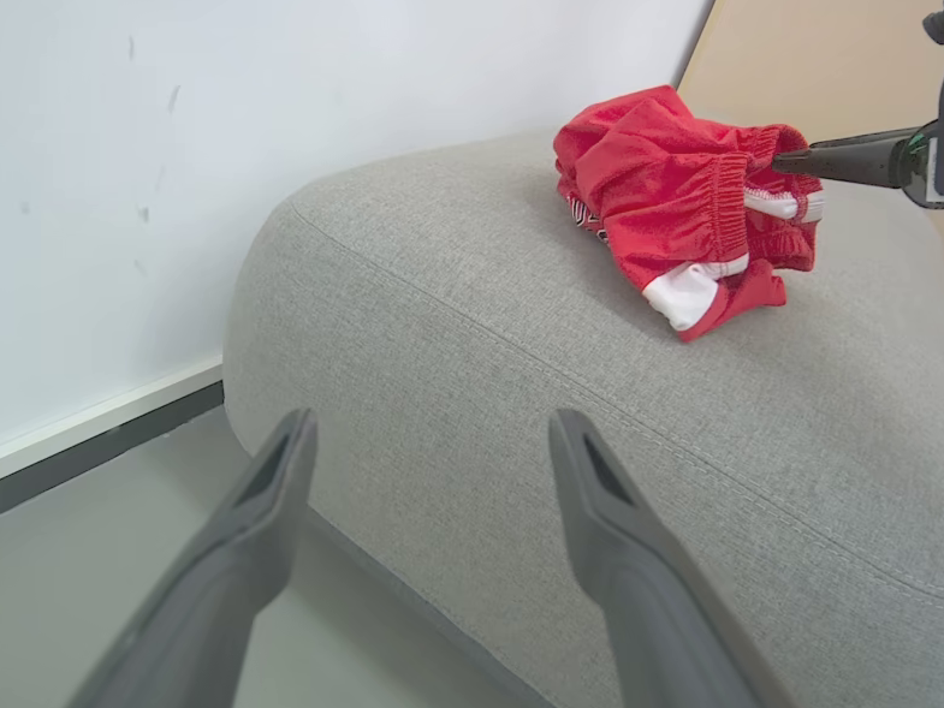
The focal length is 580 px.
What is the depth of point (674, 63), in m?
1.273
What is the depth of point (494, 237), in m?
0.394
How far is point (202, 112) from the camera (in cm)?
47.0
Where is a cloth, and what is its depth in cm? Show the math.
Pixel: (674, 186)
Edges: (619, 97), (783, 285)
Size in the image = √((783 - 619)² + (285 - 97)²) = 249 px
True size ≈ 16.5 cm
Distance = focal length · true size / size in the image = 580 · 16.5 / 249 = 38.4 cm
